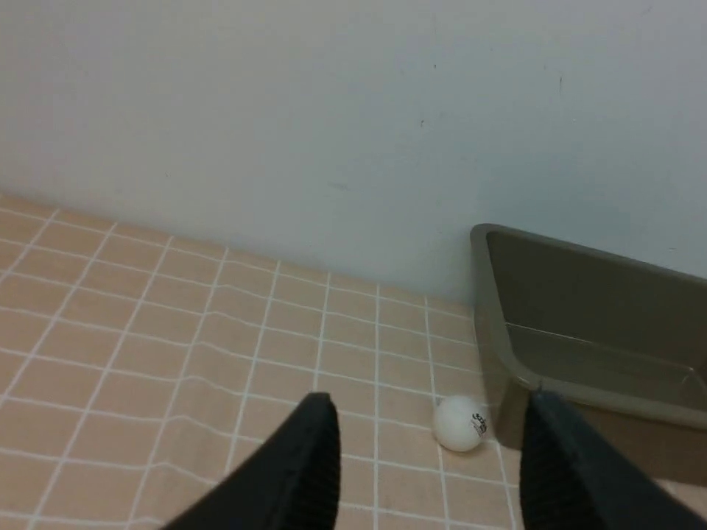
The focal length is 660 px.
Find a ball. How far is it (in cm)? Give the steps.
Location: (459, 428)
Edge pixels: (460, 396), (460, 451)
Span in pixels = 451 - 396 = 55 px
Actual span ≈ 3.8 cm
Distance = focal length × actual span / span in pixels = 660 × 3.8 / 55 = 45.6 cm
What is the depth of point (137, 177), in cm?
58.1
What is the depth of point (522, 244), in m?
0.615
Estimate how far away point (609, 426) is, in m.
0.472
